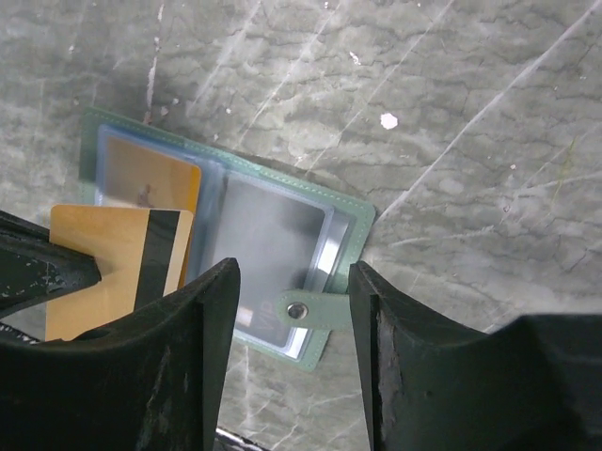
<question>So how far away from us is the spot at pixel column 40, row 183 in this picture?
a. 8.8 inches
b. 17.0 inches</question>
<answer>a</answer>
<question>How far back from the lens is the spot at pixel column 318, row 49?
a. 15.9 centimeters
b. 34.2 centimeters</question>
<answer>a</answer>
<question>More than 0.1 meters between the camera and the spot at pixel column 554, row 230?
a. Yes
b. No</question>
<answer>a</answer>
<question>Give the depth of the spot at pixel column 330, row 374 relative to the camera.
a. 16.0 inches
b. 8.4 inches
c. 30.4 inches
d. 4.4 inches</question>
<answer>b</answer>
